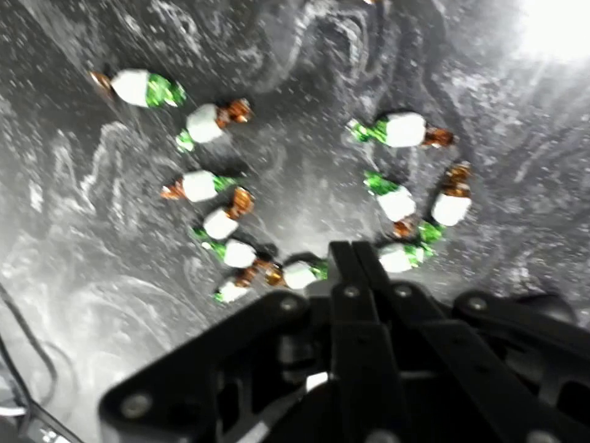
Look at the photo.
Query: hey which is further back, the spot at (20, 111) or the spot at (273, 296)
Result: the spot at (20, 111)
Query: dist the spot at (507, 273) to the spot at (273, 296)?
Result: 27.4cm
Query: How far does the spot at (507, 273) lie from the point of view of this shot?
Result: 34.2cm
Query: How much distance separates the camera from the spot at (372, 260)?
Result: 15.2cm
Query: How far back from the lens is the spot at (346, 413)?
Result: 7.6cm
Query: Give me the depth of the spot at (226, 286).
Result: 37.6cm
